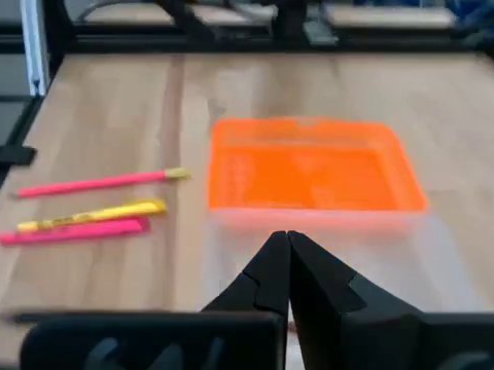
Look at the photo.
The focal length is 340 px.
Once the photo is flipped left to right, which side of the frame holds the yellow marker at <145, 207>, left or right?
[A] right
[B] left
A
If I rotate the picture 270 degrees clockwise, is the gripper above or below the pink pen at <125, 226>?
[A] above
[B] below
A
